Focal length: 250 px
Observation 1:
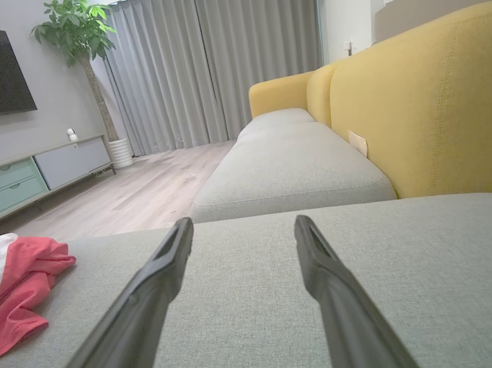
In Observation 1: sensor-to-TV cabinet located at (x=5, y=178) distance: 1814 mm
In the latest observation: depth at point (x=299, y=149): 928 mm
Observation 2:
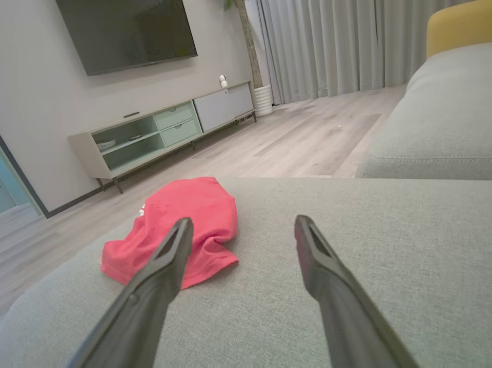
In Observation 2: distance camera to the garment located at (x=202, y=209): 331 mm
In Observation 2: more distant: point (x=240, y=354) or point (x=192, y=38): point (x=192, y=38)
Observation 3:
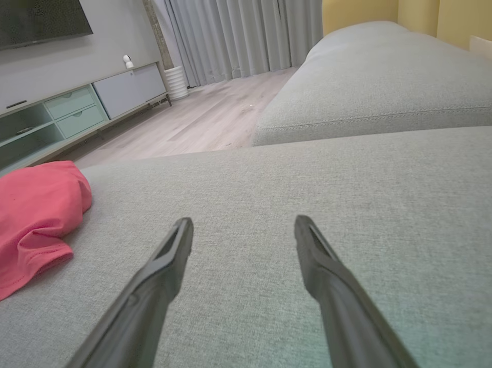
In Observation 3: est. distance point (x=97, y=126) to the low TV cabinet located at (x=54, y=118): 339 mm
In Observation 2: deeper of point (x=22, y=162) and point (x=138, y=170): point (x=138, y=170)
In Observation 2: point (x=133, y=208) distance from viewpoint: 1606 mm
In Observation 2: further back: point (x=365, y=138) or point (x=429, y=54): point (x=429, y=54)
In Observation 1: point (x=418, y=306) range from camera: 225 mm
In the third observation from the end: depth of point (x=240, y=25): 3391 mm
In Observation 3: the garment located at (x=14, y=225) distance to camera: 237 mm
